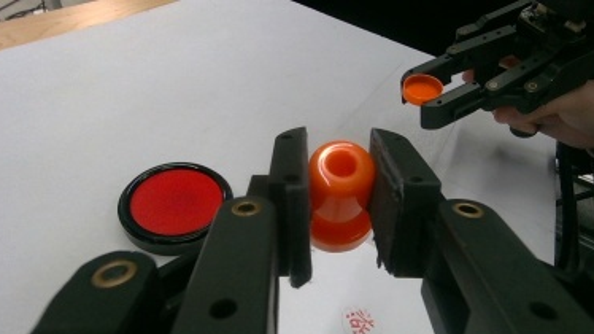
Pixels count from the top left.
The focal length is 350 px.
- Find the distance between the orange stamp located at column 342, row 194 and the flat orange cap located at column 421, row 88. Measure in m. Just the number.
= 0.175
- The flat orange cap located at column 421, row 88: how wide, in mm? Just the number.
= 27
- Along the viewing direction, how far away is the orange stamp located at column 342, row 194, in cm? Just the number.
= 9.5
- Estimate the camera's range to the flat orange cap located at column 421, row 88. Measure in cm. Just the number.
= 24.0
